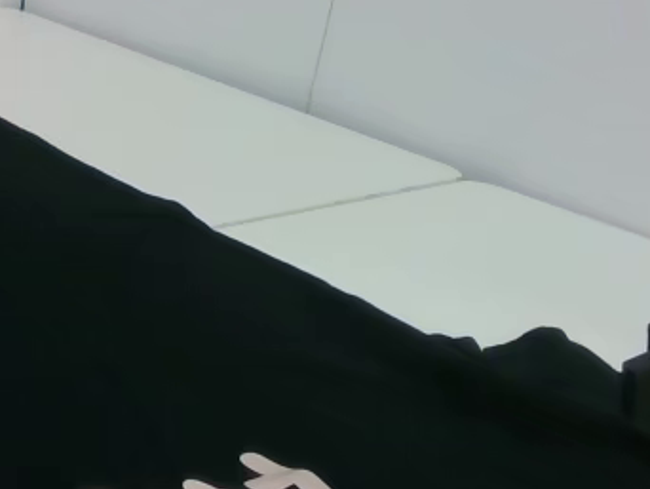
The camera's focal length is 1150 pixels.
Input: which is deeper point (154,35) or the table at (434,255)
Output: point (154,35)
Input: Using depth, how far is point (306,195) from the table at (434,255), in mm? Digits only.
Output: 111
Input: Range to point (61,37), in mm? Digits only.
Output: 1117
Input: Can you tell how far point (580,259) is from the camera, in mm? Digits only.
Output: 819
